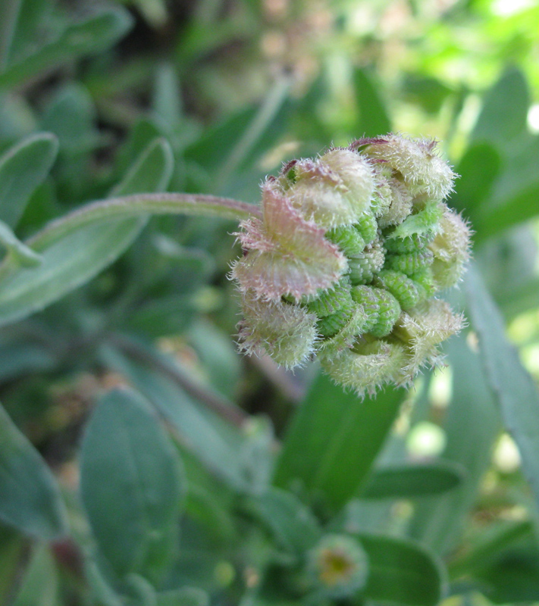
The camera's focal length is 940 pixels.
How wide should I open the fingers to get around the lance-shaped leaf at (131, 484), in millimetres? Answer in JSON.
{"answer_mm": 14}
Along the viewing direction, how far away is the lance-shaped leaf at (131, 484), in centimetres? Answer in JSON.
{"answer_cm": 13.5}
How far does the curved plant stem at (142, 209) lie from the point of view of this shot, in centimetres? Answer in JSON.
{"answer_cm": 10.4}
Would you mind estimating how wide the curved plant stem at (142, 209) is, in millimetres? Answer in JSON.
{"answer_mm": 2}
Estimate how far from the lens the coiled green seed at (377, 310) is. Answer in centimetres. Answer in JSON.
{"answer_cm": 9.6}
